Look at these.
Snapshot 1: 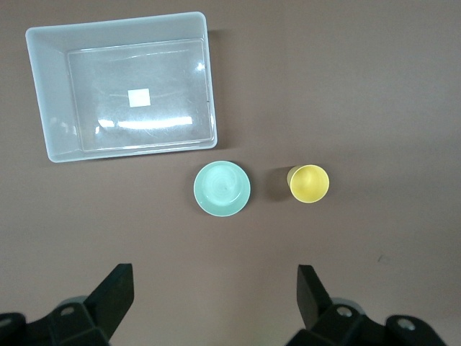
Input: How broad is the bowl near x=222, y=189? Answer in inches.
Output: About 4.9 inches.
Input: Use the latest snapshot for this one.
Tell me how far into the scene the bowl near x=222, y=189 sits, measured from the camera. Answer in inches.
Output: About 24.8 inches.
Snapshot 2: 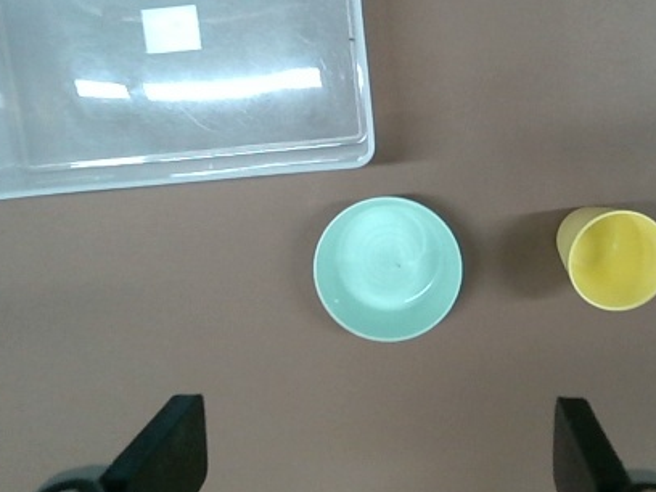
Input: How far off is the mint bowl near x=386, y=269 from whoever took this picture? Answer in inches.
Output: About 21.3 inches.
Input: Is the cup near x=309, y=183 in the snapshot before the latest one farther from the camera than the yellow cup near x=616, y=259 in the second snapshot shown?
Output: Yes.
